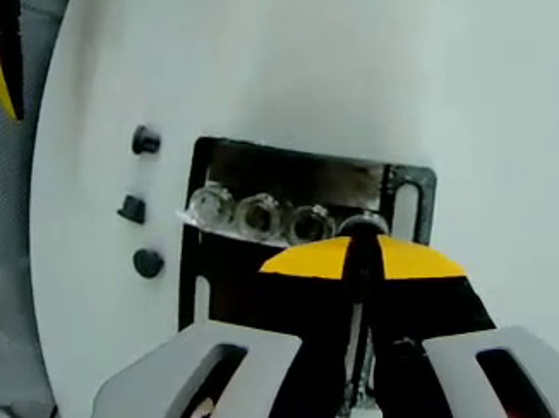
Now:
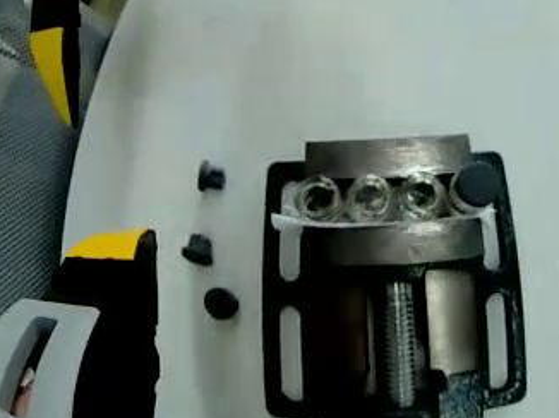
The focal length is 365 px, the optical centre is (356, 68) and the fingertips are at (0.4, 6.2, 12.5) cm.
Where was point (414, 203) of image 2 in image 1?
[301, 231]
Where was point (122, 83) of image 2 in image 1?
[83, 31]
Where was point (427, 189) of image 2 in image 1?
[317, 221]
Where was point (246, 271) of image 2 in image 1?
[171, 235]
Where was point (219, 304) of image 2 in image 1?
[145, 264]
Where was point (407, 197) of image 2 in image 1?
[291, 224]
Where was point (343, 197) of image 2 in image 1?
[234, 210]
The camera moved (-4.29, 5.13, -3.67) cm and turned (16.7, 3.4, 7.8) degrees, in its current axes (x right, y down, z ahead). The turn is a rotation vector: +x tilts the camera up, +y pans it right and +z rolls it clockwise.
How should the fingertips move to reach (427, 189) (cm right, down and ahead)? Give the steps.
In image 1: (317, 221)
Lens distortion: small
Corrected for the turn = (317, 221) rotated by (-16.7, -3.4, -7.8) degrees = (319, 377)
Disparity in y = 377 - 189 = 188 px
Pixels from centre = 377 - 68 = 309 px
Depth = (focal length · move down - pixels from centre · move ahead) / disparity = (365 · 5.13 - 309 · (-3.67)) / 188 = (1872.45 - (-1134.03)) / 188 = 3006.48 / 188 = 16.0 cm
Right of the camera ≈ 3.3 cm
Down from the camera ≈ 5.6 cm
Offset = (right, down, depth) - fingertips = (3.3, 5.6, 16.0) - (0.4, 6.2, 12.5) = (2.9, -0.6, 3.5) cm
Would closing now pinch that exact spot? no
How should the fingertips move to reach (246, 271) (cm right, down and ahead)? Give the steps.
In image 1: (171, 235)
Lens distortion: too large to triangulate
Depth ≈ 17.5 cm
Right of the camera ≈ -6.2 cm
Down from the camera ≈ 11.4 cm
Offset = (right, down, depth) - fingertips = (-6.2, 11.4, 17.5) - (0.4, 6.2, 12.5) = (-6.6, 5.2, 5.0) cm
Would closing now pinch that exact spot? no
